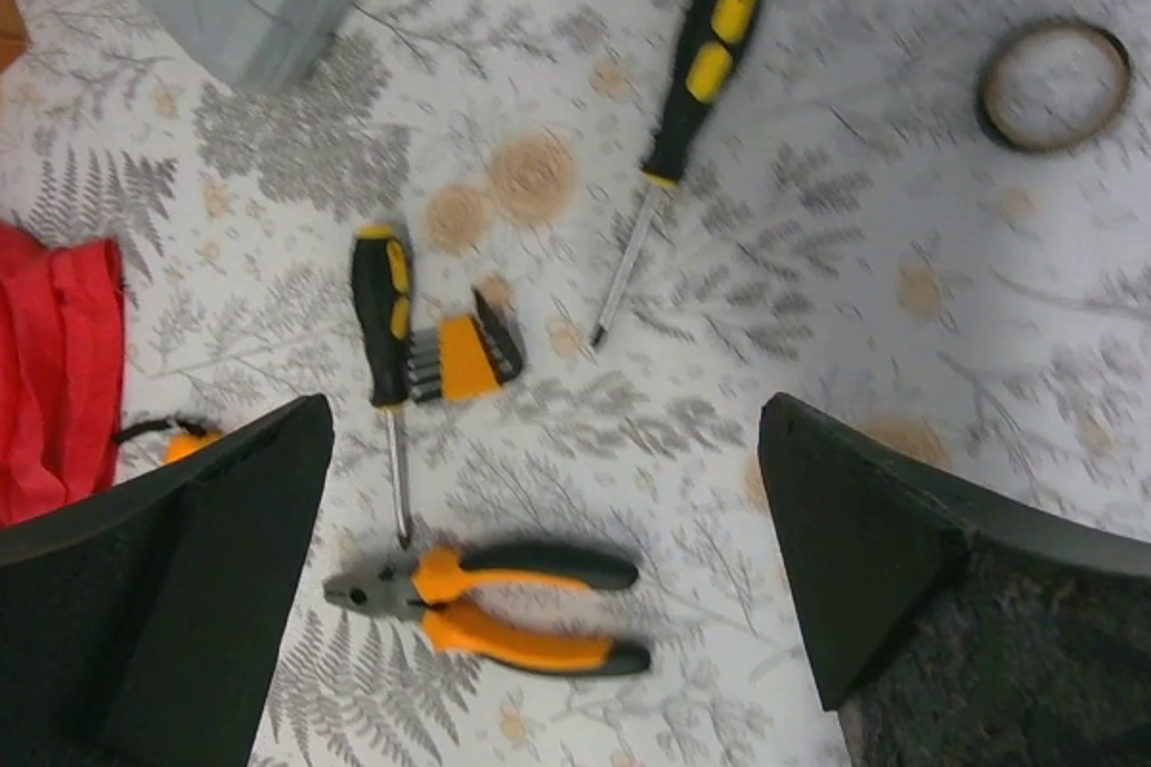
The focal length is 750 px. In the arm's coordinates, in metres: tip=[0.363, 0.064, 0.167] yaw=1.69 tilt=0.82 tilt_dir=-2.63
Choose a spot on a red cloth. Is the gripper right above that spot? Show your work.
Red cloth: at (23, 316)
Where the gripper would land: (703, 314)
Error right in the image: about -0.375 m
Error up in the image: about -0.014 m
Image right, in the arm's axes = (cos(yaw), sin(yaw)) = (cos(1.69), sin(1.69)) = (-0.119, 0.993)
Image up, in the arm's axes = (-sin(yaw), cos(yaw)) = (-0.993, -0.119)
Move = error right * image right + error up * image up = -0.375 * (-0.119, 0.993) + (-0.014) * (-0.993, -0.119) = (0.059, -0.371) m
Goal = tip + move = (0.363, 0.064) + (0.059, -0.371) = (0.422, -0.307) m
Distance to move = sqrt(0.059^2 + (-0.371)^2) = 0.376 m
Lined up (within 0.02 m)? 0.376 >= 0.02, so no
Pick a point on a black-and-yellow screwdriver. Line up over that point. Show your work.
Black-and-yellow screwdriver: at (719, 21)
Where the gripper would land: (703, 314)
Error right in the image: about 0.009 m
Error up in the image: about 0.105 m
Image right, in the arm's axes = (cos(yaw), sin(yaw)) = (cos(1.69), sin(1.69)) = (-0.119, 0.993)
Image up, in the arm's axes = (-sin(yaw), cos(yaw)) = (-0.993, -0.119)
Move = error right * image right + error up * image up = 0.009 * (-0.119, 0.993) + 0.105 * (-0.993, -0.119) = (-0.105, -0.004) m
Goal = tip + move = (0.363, 0.064) + (-0.105, -0.004) = (0.258, 0.060) m
Distance to move = sqrt((-0.105)^2 + (-0.004)^2) = 0.105 m
Lined up to begin with (within 0.02 m)? 0.105 >= 0.02, so no
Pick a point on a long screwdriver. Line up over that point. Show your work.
Long screwdriver: at (379, 251)
Where the gripper would land: (703, 314)
Error right in the image: about -0.136 m
Error up in the image: about 0.024 m
Image right, in the arm's axes = (cos(yaw), sin(yaw)) = (cos(1.69), sin(1.69)) = (-0.119, 0.993)
Image up, in the arm's axes = (-sin(yaw), cos(yaw)) = (-0.993, -0.119)
Move = error right * image right + error up * image up = -0.136 * (-0.119, 0.993) + 0.024 * (-0.993, -0.119) = (-0.008, -0.138) m
Goal = tip + move = (0.363, 0.064) + (-0.008, -0.138) = (0.355, -0.074) m
Distance to move = sqrt((-0.008)^2 + (-0.138)^2) = 0.138 m
Lined up to begin with (within 0.02 m)? 0.138 >= 0.02, so no
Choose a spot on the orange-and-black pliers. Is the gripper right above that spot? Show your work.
Orange-and-black pliers: at (427, 593)
Where the gripper would land: (703, 314)
Error right in the image: about -0.121 m
Error up in the image: about -0.133 m
Image right, in the arm's axes = (cos(yaw), sin(yaw)) = (cos(1.69), sin(1.69)) = (-0.119, 0.993)
Image up, in the arm's axes = (-sin(yaw), cos(yaw)) = (-0.993, -0.119)
Move = error right * image right + error up * image up = -0.121 * (-0.119, 0.993) + (-0.133) * (-0.993, -0.119) = (0.146, -0.104) m
Goal = tip + move = (0.363, 0.064) + (0.146, -0.104) = (0.509, -0.040) m
Distance to move = sqrt(0.146^2 + (-0.104)^2) = 0.179 m
Lined up (within 0.02 m)? 0.179 >= 0.02, so no
